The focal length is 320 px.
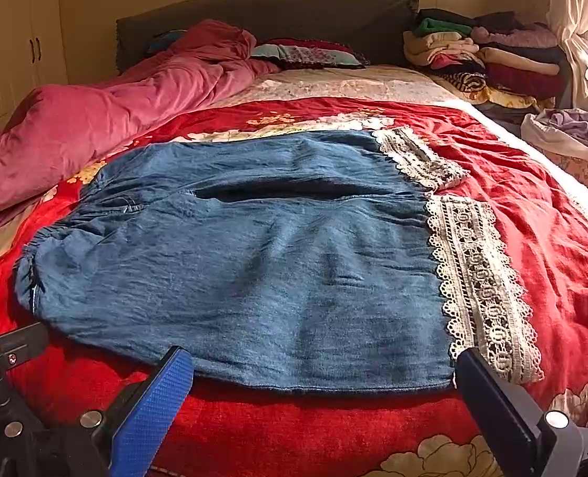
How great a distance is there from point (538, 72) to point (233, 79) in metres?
1.592

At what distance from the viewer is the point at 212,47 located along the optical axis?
4.556 feet

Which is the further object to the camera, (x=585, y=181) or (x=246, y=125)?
(x=585, y=181)

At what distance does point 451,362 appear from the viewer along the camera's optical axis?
0.571ft

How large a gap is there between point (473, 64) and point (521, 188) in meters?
1.501

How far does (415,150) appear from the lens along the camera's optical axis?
0.436 metres

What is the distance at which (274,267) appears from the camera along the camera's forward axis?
0.807ft

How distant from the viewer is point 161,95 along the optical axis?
764mm

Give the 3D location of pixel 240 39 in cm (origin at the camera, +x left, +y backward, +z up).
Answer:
(29.9, -143.9, 104.1)

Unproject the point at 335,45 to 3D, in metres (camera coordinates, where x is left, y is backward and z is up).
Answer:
(-0.213, -1.616, 1.118)

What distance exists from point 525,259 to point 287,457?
0.256 meters

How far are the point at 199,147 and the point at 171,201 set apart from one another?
0.178 m

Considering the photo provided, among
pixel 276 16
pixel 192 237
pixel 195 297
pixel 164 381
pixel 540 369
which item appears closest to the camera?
pixel 164 381

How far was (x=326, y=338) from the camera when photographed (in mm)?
203

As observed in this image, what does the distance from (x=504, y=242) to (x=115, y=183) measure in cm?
46.0

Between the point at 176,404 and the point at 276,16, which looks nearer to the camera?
the point at 176,404

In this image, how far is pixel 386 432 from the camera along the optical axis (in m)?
0.162

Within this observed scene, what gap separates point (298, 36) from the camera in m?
1.797

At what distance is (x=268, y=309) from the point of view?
0.717 ft

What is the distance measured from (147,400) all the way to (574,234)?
411 millimetres

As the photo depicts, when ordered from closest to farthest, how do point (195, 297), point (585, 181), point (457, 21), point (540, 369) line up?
1. point (540, 369)
2. point (195, 297)
3. point (585, 181)
4. point (457, 21)

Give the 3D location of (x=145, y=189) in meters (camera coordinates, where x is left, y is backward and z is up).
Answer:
(0.180, -0.360, 0.061)

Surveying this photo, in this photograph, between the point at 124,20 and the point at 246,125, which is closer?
the point at 246,125
